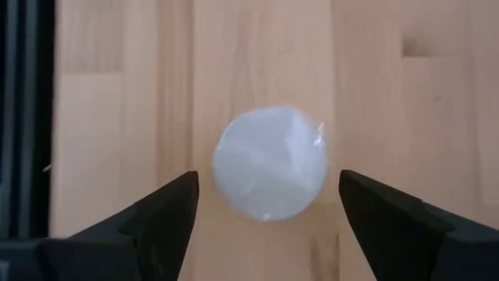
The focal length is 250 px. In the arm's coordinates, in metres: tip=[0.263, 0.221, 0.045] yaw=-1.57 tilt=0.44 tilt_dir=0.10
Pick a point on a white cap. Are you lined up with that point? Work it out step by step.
White cap: pixel (271, 163)
Going straight down, the gripper lands at: (272, 181)
Error right in the image ≈ -0.001 m
Error up in the image ≈ 0.008 m
Image right, in the arm's axes = (cos(yaw), sin(yaw)) = (cos(-1.57), sin(-1.57)) = (0.001, -1.000)
Image up, in the arm's axes = (-sin(yaw), cos(yaw)) = (1.000, 0.001)
Move = error right · image right + error up · image up = -0.001 · (0.001, -1.000) + 0.008 · (1.000, 0.001) = (0.008, 0.001) m
New position = tip + move = (0.263, 0.221) + (0.008, 0.001) = (0.271, 0.222) m
Length of the move = √(0.008² + 0.001²) = 0.008 m
Lined up (within 0.02 m)? 0.008 < 0.02, so yes
